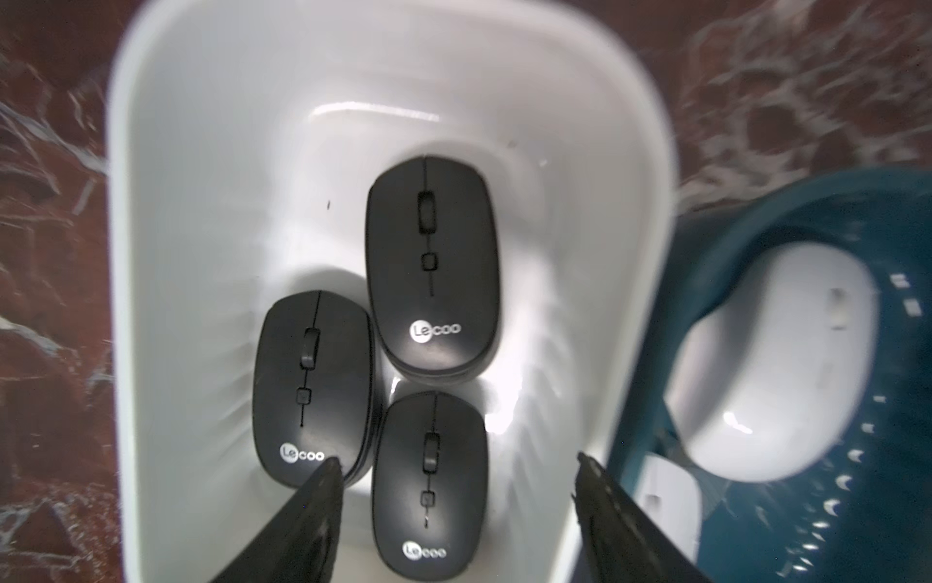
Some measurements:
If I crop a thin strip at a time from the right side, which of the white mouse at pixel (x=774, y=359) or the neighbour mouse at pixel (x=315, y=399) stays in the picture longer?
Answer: The neighbour mouse
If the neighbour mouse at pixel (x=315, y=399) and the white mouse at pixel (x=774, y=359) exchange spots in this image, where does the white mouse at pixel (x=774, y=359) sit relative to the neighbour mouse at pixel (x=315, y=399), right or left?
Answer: Left
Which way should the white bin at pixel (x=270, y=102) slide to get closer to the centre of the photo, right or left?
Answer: Right
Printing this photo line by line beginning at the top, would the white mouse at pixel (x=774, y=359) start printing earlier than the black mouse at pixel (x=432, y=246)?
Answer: No
